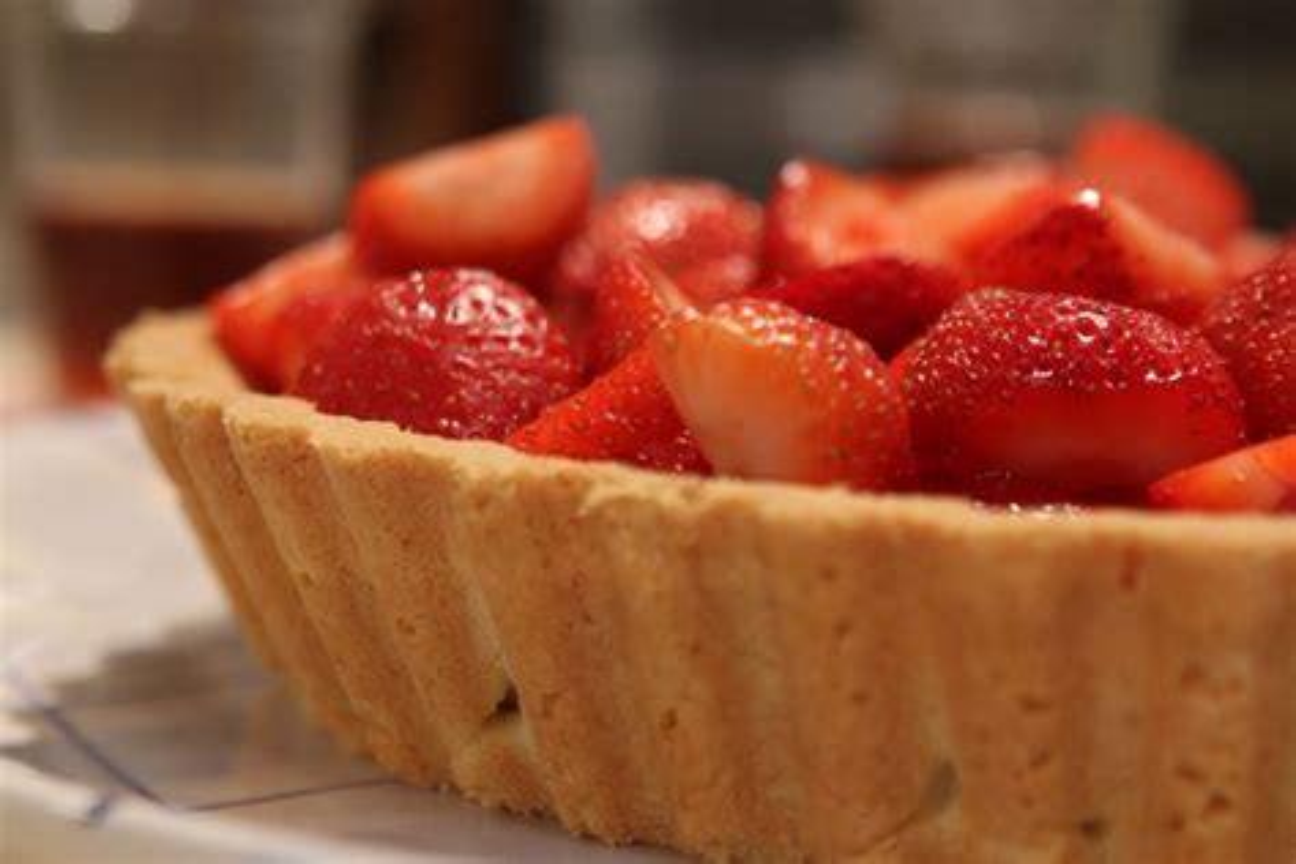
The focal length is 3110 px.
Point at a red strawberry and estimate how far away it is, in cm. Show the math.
Pixel: (1067, 395)
Edges: (906, 381), (1239, 406)
Span in pixels = sqrt((1239 - 906)**2 + (406 - 381)**2) = 334 px
Physical span ~ 3.1 cm
Depth = focal length * physical span / span in pixels = 3110 * 3.1 / 334 = 28.9 cm
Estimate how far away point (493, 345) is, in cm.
31.0
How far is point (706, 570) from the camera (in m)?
0.279
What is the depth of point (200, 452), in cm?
31.6
